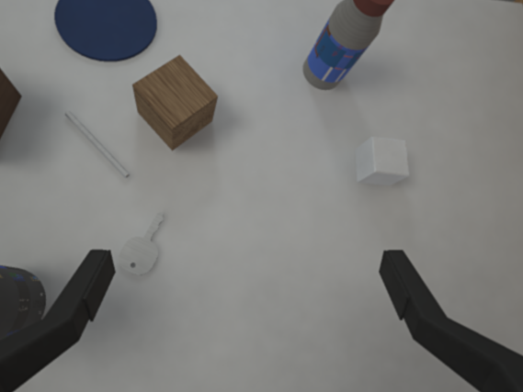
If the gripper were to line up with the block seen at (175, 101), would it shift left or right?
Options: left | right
left
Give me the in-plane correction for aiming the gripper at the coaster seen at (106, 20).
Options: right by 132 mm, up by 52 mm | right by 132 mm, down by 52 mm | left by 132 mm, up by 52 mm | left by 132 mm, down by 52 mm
left by 132 mm, up by 52 mm
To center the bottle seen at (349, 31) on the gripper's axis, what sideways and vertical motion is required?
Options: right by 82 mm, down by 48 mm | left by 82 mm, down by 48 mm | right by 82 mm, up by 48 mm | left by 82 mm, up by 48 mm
right by 82 mm, up by 48 mm
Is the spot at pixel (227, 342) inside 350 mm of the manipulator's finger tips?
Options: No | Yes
Yes
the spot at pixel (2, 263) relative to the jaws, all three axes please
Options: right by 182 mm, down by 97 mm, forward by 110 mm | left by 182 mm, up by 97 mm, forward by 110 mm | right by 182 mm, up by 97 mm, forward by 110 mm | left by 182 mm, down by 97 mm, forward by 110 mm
left by 182 mm, down by 97 mm, forward by 110 mm
